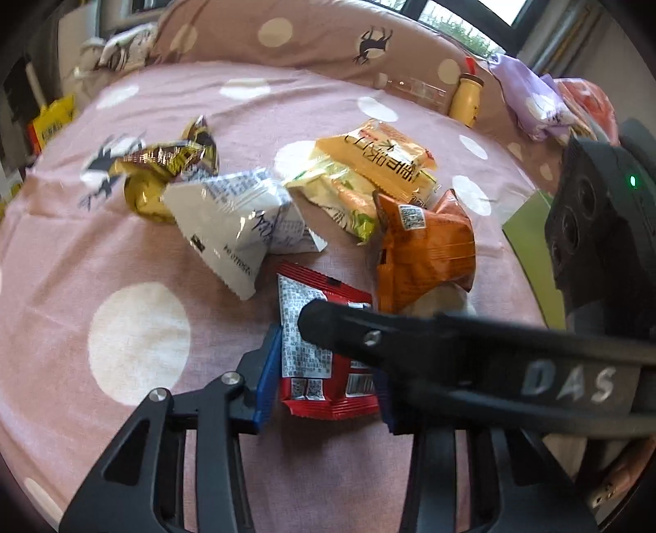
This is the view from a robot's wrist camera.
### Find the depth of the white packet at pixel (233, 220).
11.6 centimetres

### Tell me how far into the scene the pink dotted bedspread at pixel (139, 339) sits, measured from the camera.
10.4 centimetres

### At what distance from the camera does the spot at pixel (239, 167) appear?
18.7 centimetres

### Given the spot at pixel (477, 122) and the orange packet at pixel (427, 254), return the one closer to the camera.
the orange packet at pixel (427, 254)

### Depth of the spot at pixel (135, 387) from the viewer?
9.0 centimetres

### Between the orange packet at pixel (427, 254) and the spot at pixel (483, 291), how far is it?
9.9 centimetres

